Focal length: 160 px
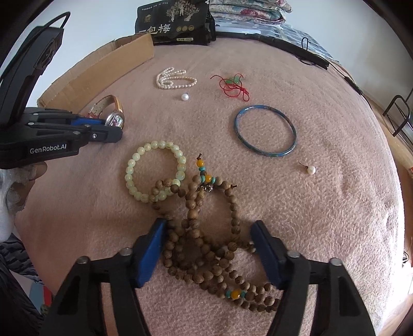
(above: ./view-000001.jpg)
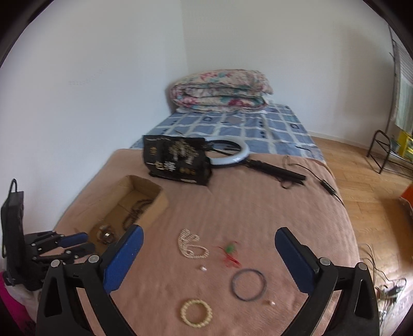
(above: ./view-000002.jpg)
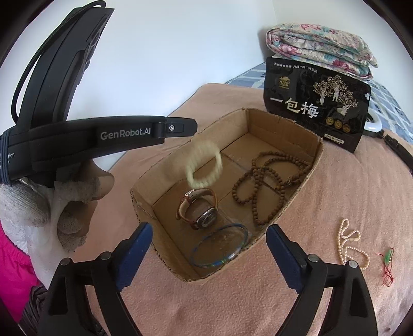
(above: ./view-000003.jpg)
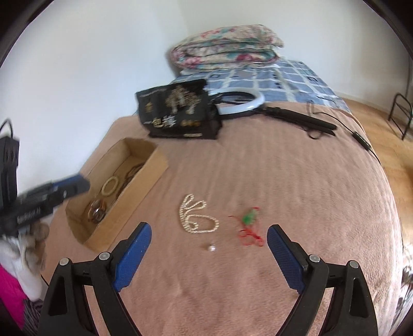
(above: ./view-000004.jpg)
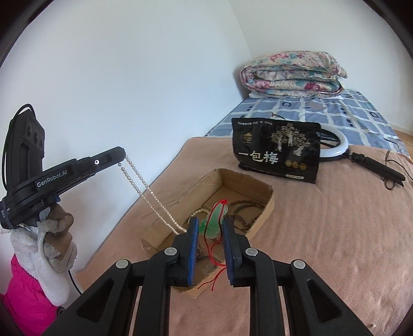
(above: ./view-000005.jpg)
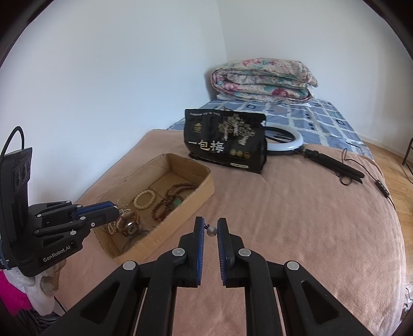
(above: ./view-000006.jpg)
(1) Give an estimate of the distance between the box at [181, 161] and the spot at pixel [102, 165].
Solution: 35.4 cm
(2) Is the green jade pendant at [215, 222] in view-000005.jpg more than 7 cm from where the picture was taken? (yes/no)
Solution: yes
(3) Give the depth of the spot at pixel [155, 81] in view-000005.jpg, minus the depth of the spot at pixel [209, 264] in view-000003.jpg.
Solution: 32.3 cm
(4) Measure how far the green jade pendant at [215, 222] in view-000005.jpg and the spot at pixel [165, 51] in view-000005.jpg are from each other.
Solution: 69.8 cm
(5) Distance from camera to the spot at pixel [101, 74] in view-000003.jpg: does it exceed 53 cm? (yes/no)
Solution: no
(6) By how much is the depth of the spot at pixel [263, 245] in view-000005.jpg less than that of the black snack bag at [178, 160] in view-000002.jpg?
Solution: 21.6 cm
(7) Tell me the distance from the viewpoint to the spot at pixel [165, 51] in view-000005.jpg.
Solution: 49.2 cm
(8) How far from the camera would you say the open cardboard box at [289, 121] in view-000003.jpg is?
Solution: 22.2 cm
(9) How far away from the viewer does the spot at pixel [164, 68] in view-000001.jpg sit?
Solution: 23.1 cm
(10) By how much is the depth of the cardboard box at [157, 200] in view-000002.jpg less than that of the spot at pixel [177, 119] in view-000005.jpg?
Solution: 25.0 cm
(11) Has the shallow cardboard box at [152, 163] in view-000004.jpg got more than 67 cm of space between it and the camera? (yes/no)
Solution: no
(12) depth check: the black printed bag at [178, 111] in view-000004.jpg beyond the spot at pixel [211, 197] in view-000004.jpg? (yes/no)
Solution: yes
